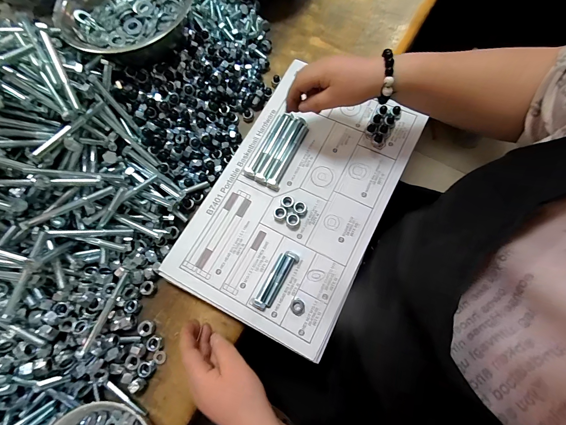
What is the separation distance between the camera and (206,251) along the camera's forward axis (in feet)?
1.24

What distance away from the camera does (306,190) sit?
39.9 centimetres

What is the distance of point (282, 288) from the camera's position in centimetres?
35.9

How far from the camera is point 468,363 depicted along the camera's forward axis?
158mm

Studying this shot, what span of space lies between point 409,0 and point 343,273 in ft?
1.66

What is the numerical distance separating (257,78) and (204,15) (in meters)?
0.14

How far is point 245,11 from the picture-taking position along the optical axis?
501 millimetres

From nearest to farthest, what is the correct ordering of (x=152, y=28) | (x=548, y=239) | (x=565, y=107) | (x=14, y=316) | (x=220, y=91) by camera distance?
(x=548, y=239), (x=565, y=107), (x=14, y=316), (x=152, y=28), (x=220, y=91)

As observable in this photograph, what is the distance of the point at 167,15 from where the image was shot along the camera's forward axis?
1.260ft

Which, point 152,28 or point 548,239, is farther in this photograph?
point 152,28

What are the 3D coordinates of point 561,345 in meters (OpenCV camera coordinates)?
(0.128, 0.061, 0.133)

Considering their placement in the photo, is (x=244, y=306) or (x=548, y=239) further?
(x=244, y=306)

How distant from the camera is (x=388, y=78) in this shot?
1.005 ft

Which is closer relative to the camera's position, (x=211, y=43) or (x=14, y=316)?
(x=14, y=316)

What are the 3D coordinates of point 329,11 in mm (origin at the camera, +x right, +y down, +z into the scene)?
(83, -363, 517)

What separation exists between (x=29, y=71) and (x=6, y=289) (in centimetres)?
25.9

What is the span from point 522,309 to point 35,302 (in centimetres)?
45.3

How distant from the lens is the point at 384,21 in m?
0.50

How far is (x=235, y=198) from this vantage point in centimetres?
40.1

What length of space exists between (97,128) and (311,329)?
37.7 cm

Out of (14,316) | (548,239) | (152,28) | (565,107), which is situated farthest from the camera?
(152,28)

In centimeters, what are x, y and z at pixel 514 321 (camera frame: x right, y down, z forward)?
(12.2, 5.8, 15.3)

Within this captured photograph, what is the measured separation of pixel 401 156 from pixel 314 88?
6.22 inches
